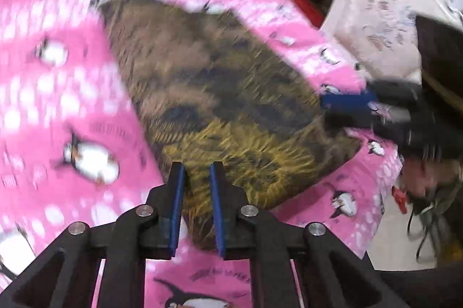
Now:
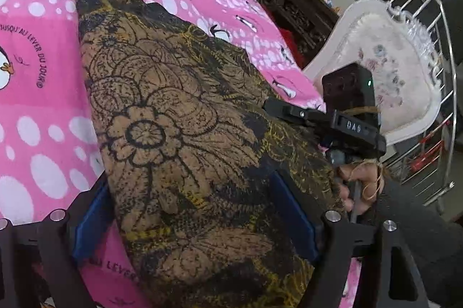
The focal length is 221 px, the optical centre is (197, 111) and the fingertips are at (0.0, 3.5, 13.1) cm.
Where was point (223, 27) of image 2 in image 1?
[215, 2]
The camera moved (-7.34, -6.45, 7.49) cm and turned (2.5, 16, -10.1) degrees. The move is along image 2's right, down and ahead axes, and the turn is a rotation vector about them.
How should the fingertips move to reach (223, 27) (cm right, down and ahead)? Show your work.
In image 1: (215, 2)
Lens distortion: too large to triangulate
Estimated depth ≈ 30.5 cm
Right of the camera ≈ 3.8 cm
Down from the camera ≈ -12.3 cm
From the fingertips = (right, down, depth) - fingertips = (3.8, -12.3, 30.5) - (0.0, 3.5, 13.1) = (3.8, -15.8, 17.4) cm
Would the fingertips close on that exact spot? no
